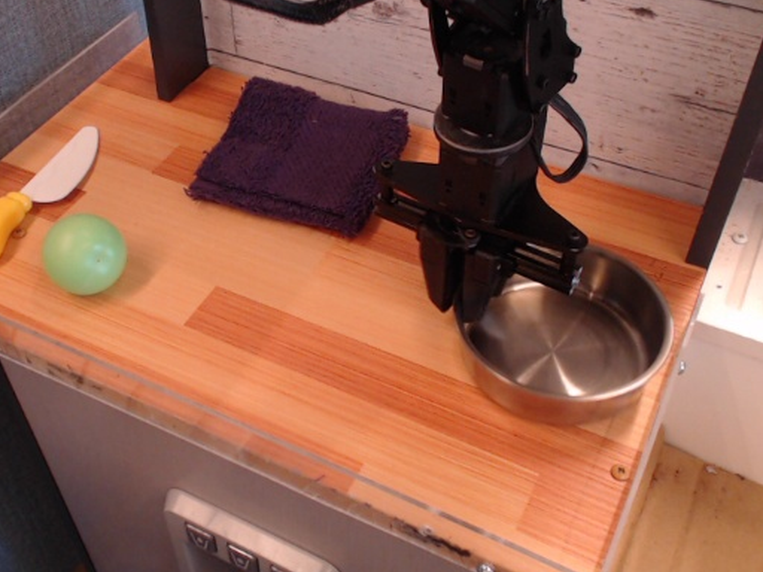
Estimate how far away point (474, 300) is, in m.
0.421
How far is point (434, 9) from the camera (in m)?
0.337
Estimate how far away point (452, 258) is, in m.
0.424
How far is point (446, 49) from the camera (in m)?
0.343
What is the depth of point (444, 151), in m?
0.375
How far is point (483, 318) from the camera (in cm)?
42.9
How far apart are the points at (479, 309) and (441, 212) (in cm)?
5.0
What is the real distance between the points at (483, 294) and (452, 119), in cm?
9.0
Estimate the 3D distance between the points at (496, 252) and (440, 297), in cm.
4.9
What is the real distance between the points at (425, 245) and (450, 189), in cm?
3.7
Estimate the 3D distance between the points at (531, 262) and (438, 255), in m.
0.043
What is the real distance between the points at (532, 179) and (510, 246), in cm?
3.4
